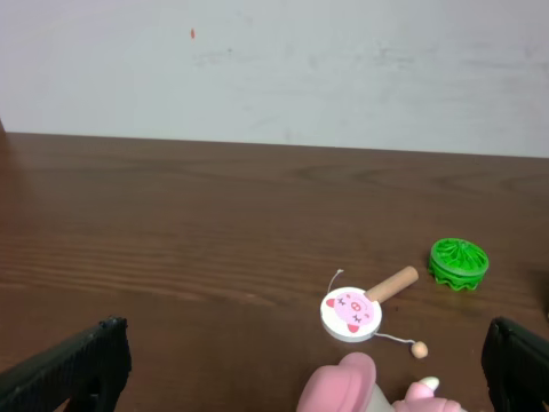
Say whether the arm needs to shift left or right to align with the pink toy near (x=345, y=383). The answer is right.
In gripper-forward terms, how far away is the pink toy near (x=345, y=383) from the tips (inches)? Close to 2.8 inches.
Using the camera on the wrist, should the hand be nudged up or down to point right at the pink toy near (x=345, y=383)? Shift down, then it points at the pink toy near (x=345, y=383).
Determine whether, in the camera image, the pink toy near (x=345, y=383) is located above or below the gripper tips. In the camera image, the pink toy near (x=345, y=383) is below the gripper tips.
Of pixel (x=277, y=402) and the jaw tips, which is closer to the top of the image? The jaw tips are nearer the top of the image than pixel (x=277, y=402).
